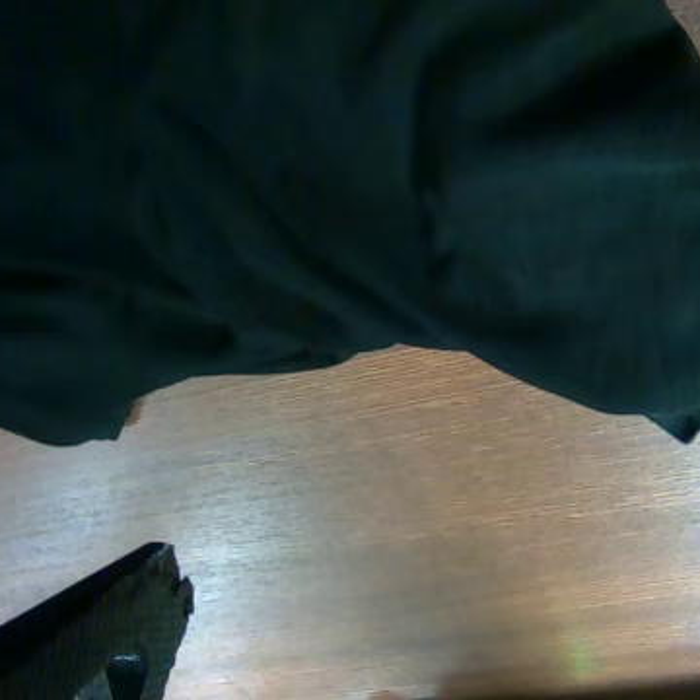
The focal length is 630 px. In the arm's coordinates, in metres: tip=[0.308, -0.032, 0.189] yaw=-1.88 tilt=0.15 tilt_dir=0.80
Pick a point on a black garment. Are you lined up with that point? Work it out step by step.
Black garment: at (168, 191)
Going straight down, the gripper lands at: (508, 274)
Offset right in the image ~ -0.154 m
Offset up in the image ~ 0.032 m
Image right, in the arm's axes = (cos(yaw), sin(yaw)) = (cos(-1.88), sin(-1.88)) = (-0.304, -0.953)
Image up, in the arm's axes = (-sin(yaw), cos(yaw)) = (0.953, -0.304)
Move = offset right * image right + offset up * image up = -0.154 * (-0.304, -0.953) + 0.032 * (0.953, -0.304) = (0.077, 0.137) m
Goal = tip + move = (0.308, -0.032) + (0.077, 0.137) = (0.385, 0.105) m
Length of the move = sqrt(0.077**2 + 0.137**2) = 0.157 m
Lined up (within 0.02 m)? 0.157 >= 0.02, so no
